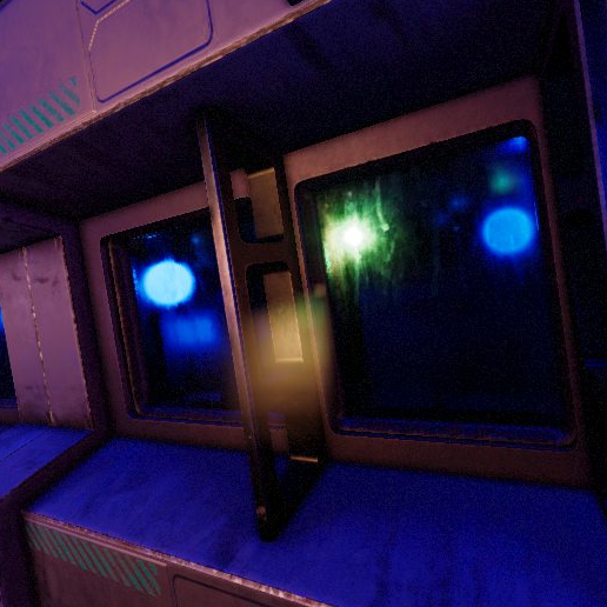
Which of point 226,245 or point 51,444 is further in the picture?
point 51,444

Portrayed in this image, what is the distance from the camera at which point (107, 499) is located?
6.52 feet

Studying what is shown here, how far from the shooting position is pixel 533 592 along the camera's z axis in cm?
105

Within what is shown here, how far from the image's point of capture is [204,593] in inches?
57.7

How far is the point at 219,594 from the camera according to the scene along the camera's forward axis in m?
1.42

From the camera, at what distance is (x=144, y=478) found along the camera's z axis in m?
2.05

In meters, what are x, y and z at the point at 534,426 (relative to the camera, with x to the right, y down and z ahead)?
(0.89, 0.47, 1.43)

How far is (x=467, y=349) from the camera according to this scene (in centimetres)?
154

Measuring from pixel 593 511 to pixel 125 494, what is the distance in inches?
77.8

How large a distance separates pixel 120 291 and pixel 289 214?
1.40 meters

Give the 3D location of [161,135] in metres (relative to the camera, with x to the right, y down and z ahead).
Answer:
(-0.56, -0.68, 1.51)

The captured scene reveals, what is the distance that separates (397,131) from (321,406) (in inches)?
47.3

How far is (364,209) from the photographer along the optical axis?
5.48 ft

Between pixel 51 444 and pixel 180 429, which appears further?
pixel 51 444

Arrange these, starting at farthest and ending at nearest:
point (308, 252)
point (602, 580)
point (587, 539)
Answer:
point (308, 252)
point (587, 539)
point (602, 580)

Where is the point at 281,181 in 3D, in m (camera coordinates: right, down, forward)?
(-0.09, -0.54, 1.62)

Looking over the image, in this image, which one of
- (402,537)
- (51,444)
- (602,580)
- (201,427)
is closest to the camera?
(602,580)

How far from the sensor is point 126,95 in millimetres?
1310

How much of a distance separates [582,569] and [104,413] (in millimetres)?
2509

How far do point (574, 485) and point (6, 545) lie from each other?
2.60m

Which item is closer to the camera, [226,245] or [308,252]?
[226,245]

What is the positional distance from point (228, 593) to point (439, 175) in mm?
1733

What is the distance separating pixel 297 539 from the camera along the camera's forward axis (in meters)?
1.44
